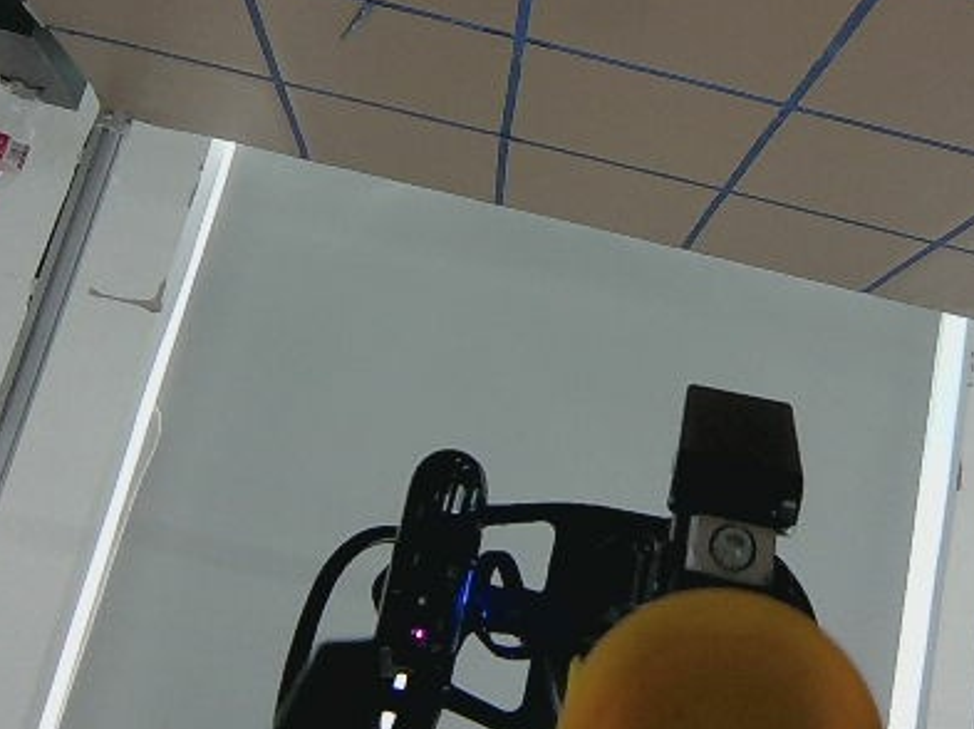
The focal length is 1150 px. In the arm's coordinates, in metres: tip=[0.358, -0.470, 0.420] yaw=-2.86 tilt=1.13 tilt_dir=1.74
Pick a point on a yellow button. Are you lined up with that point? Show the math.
Yellow button: at (717, 722)
Spot straight below the gripper: above the picture
Offset right in the picture ~ 0.004 m
Offset up in the picture ~ -0.014 m
Picture right, in the arm's axes = (cos(yaw), sin(yaw)) = (cos(-2.86), sin(-2.86)) = (-0.961, -0.278)
Picture up, in the arm's axes = (-sin(yaw), cos(yaw)) = (0.278, -0.961)
Move = offset right * picture right + offset up * picture up = 0.004 * (-0.961, -0.278) + (-0.014) * (0.278, -0.961) = (-0.008, 0.012) m
Goal = tip + move = (0.358, -0.470) + (-0.008, 0.012) = (0.350, -0.458) m
Length of the move = sqrt((-0.008)**2 + 0.012**2) = 0.014 m
Lined up (within 0.02 m)? 0.014 < 0.02, so yes
